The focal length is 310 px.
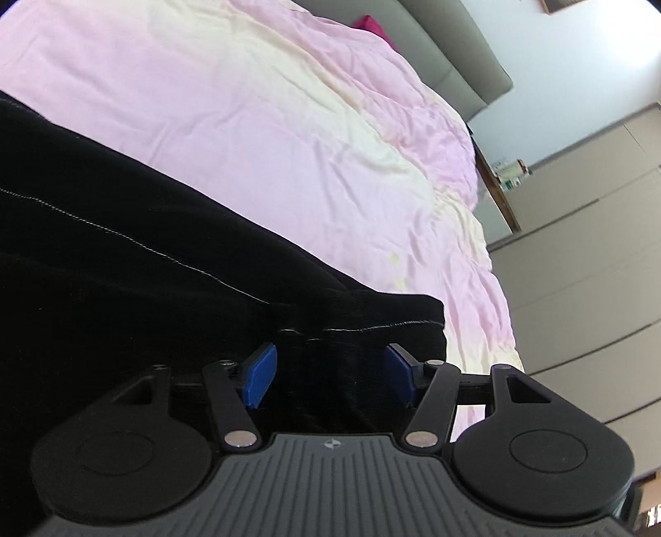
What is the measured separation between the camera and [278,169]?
0.309 m

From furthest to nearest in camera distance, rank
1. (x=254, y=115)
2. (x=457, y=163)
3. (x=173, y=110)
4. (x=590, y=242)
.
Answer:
1. (x=590, y=242)
2. (x=457, y=163)
3. (x=254, y=115)
4. (x=173, y=110)

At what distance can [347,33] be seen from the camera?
59.7 cm

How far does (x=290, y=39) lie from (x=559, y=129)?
2024 millimetres

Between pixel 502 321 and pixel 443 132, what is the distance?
23.96 inches

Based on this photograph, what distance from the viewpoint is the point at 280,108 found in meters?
0.354

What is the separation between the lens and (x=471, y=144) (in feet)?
3.360

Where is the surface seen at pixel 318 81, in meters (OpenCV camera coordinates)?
(-0.024, -0.339, 0.458)

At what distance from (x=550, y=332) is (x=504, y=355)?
119.6 centimetres

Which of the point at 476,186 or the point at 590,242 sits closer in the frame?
the point at 476,186

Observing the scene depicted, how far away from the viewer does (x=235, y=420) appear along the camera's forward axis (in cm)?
6.6

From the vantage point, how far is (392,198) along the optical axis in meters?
0.492

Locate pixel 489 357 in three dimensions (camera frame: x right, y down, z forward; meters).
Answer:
(0.337, 0.182, 0.564)

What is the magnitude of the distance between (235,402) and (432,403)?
54 millimetres

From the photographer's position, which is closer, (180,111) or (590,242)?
(180,111)

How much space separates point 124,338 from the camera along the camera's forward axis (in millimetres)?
119

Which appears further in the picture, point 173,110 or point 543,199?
point 543,199

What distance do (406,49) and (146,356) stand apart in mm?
1199

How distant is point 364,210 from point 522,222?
5.969ft

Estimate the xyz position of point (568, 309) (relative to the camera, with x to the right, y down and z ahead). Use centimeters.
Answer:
(139.8, 21.5, 136.8)

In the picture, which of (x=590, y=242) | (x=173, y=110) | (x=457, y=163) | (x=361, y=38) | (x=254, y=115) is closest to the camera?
(x=173, y=110)

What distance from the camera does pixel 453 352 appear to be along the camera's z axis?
447 millimetres

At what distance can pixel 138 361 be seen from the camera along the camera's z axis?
119 millimetres
